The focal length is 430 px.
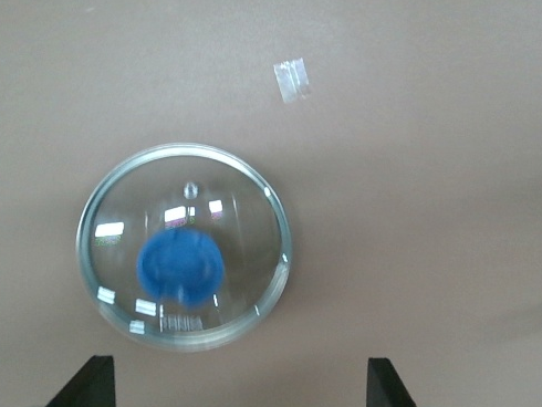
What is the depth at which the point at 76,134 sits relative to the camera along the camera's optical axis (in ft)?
1.08

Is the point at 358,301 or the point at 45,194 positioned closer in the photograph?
the point at 45,194

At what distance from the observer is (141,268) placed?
11.98 inches

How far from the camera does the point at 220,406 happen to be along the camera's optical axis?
38.8 cm

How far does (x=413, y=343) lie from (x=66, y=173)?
0.34 m

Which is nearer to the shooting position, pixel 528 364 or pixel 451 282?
pixel 451 282

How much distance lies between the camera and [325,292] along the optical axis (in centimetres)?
37.9

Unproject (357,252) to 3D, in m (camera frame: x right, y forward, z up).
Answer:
(0.076, 0.376, -0.043)

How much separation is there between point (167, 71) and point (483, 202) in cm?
29.3

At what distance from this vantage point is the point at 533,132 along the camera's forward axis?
1.230ft

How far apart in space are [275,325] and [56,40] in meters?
0.29

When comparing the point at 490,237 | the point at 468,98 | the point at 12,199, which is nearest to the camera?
the point at 12,199

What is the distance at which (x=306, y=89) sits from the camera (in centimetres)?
34.5

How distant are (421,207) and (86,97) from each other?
290mm

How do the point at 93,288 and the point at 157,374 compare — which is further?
the point at 157,374

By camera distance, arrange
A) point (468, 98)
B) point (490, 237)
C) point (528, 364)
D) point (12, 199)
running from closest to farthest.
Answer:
point (12, 199)
point (468, 98)
point (490, 237)
point (528, 364)

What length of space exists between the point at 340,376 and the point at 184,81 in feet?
0.96

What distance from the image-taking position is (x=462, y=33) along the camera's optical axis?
35.1 centimetres

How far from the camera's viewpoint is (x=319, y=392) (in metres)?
0.40

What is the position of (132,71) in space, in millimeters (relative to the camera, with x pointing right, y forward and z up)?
(-106, 327, 101)

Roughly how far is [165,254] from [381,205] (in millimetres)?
186

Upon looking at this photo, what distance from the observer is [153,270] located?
0.30 metres

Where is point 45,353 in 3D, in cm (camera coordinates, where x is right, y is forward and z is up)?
(-19.1, 35.9, -12.7)
